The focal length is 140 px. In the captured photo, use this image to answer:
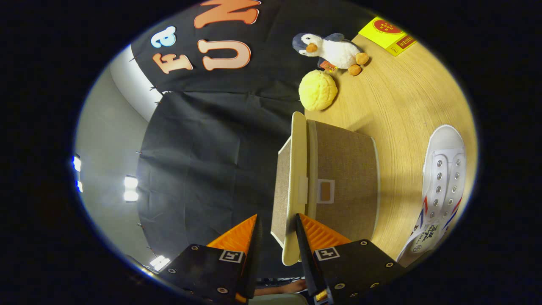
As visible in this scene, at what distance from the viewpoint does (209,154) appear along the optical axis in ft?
2.885

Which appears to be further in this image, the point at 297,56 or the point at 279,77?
the point at 279,77

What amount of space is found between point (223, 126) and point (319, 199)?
3.054 ft

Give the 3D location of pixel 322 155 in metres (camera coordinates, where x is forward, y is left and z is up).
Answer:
(0.202, -0.071, 0.004)

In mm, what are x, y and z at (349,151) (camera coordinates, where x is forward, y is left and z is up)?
(226, -134, 15)

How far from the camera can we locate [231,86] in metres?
0.908

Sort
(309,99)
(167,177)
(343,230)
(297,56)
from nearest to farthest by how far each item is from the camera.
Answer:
1. (343,230)
2. (309,99)
3. (297,56)
4. (167,177)

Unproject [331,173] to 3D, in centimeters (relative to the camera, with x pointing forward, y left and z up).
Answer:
(19.8, -8.5, -2.6)

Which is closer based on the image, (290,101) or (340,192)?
(340,192)

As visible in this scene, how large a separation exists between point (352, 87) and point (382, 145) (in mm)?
240

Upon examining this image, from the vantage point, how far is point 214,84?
86.9 cm

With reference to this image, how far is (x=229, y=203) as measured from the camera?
0.833 metres

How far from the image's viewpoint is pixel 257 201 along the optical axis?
0.869 metres

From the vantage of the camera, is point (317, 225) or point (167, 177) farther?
point (167, 177)

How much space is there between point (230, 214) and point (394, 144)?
36.96 inches

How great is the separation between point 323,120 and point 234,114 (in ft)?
2.311

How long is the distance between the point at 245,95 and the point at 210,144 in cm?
49.4

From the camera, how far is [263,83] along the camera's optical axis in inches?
34.06

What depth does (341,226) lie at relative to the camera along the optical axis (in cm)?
17.6

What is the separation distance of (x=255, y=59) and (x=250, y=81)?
259 mm

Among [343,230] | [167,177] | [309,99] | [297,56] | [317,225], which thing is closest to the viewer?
[317,225]

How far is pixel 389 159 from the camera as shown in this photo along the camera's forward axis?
0.216 metres

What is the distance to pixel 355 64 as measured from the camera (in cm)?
27.1
